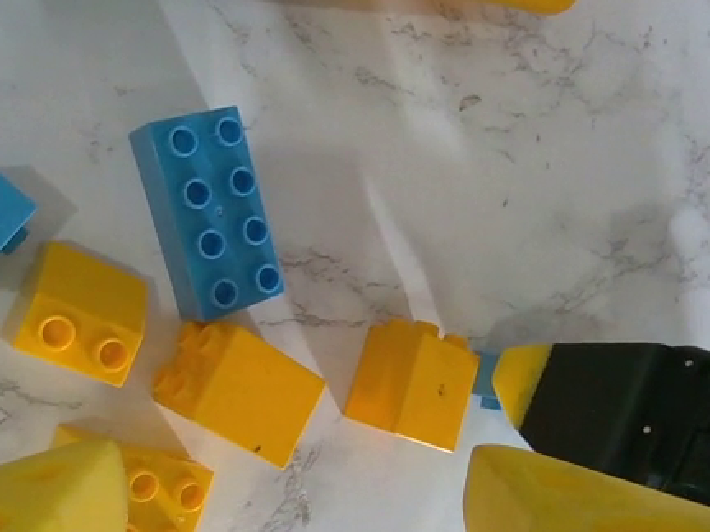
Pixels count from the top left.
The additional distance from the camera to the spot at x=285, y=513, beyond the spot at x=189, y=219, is 0.042m.
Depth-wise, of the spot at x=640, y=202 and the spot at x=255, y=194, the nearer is the spot at x=255, y=194.
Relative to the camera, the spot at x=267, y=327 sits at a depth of 0.232m.
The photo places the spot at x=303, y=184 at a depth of 0.241m.
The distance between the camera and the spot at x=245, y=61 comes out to 0.227m.
